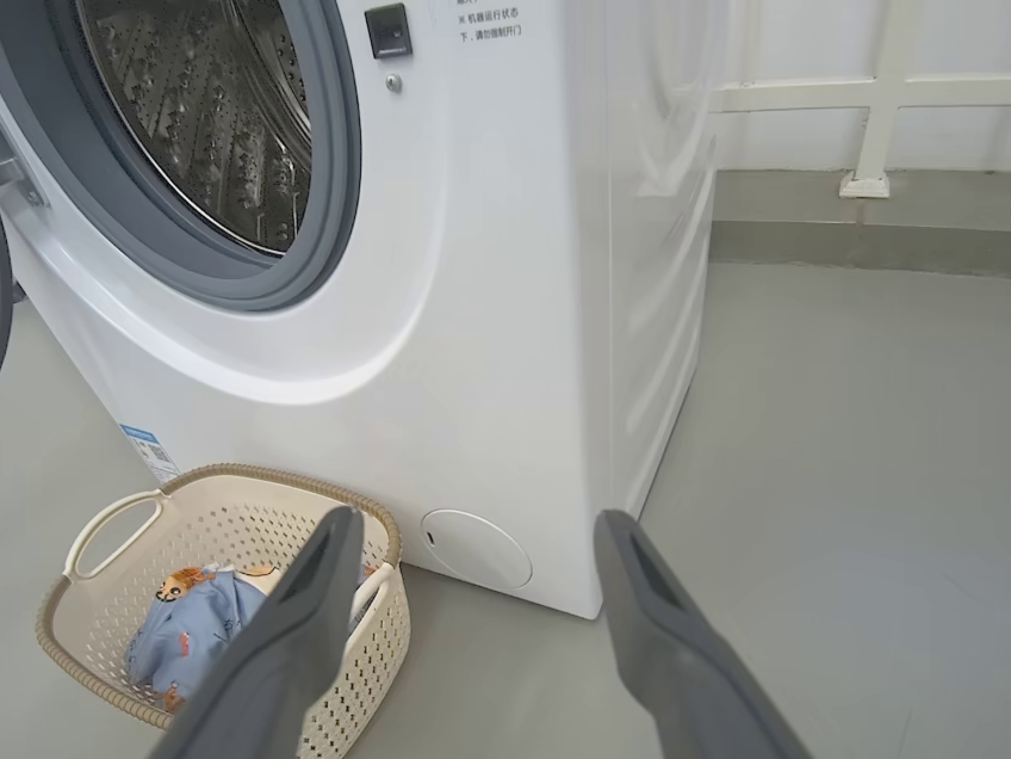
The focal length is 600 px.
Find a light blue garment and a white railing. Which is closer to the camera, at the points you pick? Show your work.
Light blue garment: pixel (198, 622), depth ~ 47.4 cm
White railing: pixel (892, 91), depth ~ 84.3 cm
Depths: 47.4 < 84.3
Answer: light blue garment
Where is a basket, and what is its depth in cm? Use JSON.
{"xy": [235, 517], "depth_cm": 60.7}
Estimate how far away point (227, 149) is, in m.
0.54
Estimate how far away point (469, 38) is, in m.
0.26
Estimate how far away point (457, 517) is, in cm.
49.1
